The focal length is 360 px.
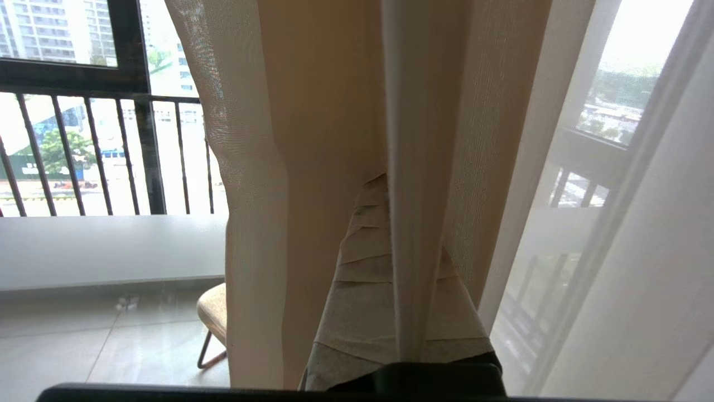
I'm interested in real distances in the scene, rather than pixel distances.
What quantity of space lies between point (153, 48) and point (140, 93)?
0.214m

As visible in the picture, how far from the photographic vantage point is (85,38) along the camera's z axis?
1530 mm

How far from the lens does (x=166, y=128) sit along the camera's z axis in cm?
173.4

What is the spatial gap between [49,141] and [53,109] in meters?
0.152

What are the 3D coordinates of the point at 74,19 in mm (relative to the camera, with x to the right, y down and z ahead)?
(-1221, -789, 1494)

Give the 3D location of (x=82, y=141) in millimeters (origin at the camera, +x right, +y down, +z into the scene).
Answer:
(-1308, -301, 1648)

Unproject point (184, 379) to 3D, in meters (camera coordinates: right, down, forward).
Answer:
(-0.754, 0.726, 1.503)

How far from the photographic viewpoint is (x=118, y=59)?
1.580m

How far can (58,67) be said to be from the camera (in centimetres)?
152.7

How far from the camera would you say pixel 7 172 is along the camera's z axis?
5.317 feet

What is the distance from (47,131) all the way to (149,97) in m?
0.462

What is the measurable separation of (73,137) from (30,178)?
28.1 centimetres

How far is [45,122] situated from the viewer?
5.185ft

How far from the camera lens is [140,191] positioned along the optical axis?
1.811 metres

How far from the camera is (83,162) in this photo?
5.524ft

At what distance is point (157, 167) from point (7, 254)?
30.81 inches

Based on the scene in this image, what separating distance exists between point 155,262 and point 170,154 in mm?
559

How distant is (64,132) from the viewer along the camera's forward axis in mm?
1618
